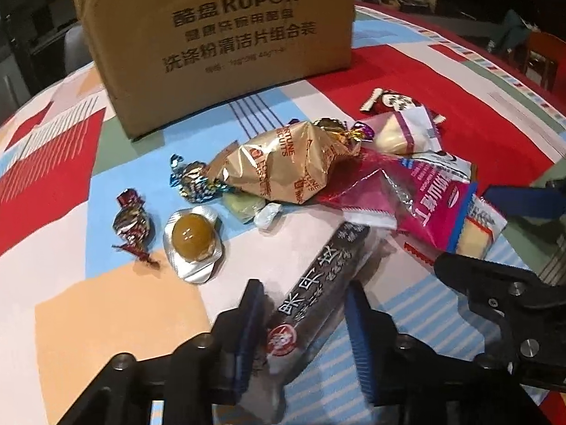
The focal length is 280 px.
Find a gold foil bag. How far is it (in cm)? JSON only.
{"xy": [283, 164], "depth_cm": 13.9}
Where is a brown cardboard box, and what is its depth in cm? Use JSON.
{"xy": [197, 24], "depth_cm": 16.7}
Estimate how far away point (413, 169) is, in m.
0.143
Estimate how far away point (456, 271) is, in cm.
11.4
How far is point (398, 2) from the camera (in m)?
1.697
